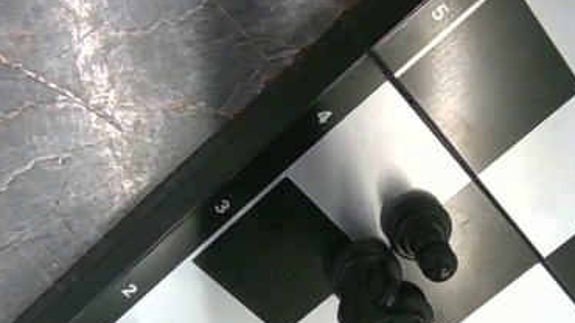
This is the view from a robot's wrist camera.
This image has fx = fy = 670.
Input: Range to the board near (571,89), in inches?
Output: around 6.1 in
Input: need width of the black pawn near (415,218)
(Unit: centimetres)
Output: around 1.5 cm
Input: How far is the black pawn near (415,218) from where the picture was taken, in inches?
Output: around 6.2 in
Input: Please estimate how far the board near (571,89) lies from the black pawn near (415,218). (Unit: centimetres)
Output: around 4.7 cm
